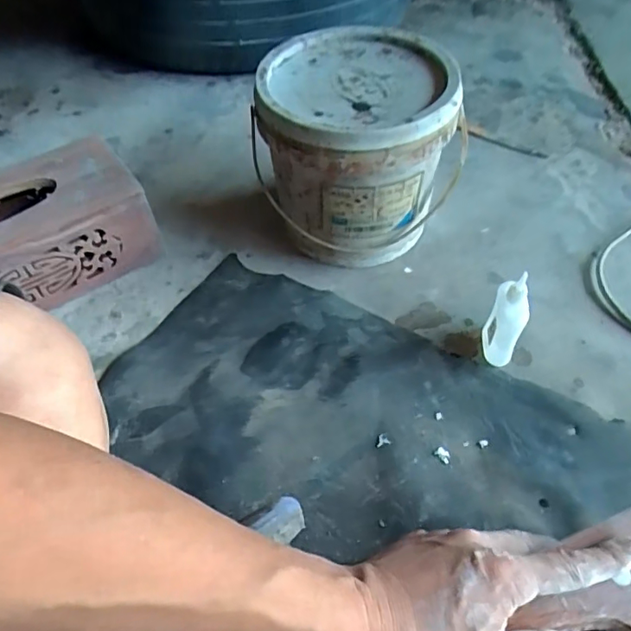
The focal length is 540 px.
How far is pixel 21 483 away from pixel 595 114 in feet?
2.774

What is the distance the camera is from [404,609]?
0.855 ft

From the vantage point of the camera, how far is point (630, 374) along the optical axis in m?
0.497

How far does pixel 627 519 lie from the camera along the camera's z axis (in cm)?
32.3

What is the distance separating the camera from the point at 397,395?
0.476 meters

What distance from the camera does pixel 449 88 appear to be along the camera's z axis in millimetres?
478

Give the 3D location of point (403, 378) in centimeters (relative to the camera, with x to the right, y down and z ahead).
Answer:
(8.0, 5.7, 49.1)

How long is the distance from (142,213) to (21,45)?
67.3 cm

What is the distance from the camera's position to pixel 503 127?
28.51 inches

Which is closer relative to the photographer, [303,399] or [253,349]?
[303,399]

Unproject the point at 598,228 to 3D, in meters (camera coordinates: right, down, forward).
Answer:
(0.322, -0.099, 0.612)

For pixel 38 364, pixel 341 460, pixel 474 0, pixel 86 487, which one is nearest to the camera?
pixel 86 487

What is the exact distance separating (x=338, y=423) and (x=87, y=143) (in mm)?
398

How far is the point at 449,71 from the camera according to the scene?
19.13 inches

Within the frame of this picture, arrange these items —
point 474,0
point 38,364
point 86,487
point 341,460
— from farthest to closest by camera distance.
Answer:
point 474,0 > point 341,460 > point 38,364 > point 86,487

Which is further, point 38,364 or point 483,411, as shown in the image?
point 483,411

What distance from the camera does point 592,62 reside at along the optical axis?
85.9 centimetres

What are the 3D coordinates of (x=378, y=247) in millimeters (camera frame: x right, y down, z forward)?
(65, -70, 558)

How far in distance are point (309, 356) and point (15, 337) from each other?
29.1cm

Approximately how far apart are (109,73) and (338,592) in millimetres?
882

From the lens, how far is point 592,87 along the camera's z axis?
81.7cm

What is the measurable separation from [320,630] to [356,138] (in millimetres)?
352

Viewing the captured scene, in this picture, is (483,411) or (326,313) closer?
(483,411)
